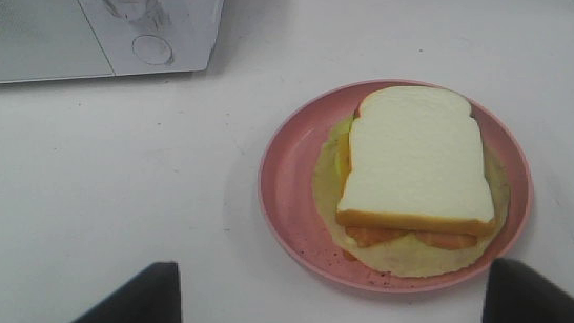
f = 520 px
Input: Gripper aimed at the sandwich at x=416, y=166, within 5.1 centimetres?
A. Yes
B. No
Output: B.
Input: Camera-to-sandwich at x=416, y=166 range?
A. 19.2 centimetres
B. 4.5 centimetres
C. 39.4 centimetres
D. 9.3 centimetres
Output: C.
